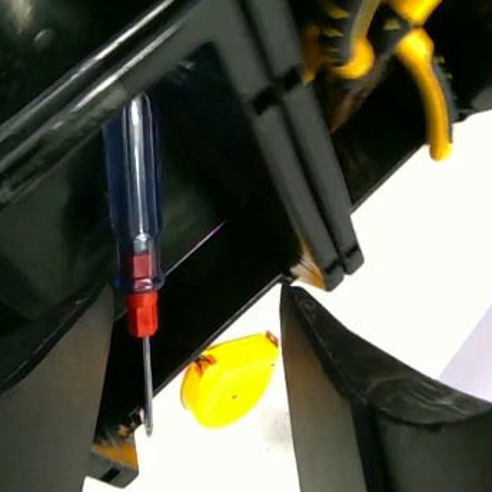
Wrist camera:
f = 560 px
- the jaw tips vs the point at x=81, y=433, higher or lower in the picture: higher
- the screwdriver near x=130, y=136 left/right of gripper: left
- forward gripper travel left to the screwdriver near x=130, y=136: 71 millimeters
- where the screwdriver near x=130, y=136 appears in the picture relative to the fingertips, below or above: above
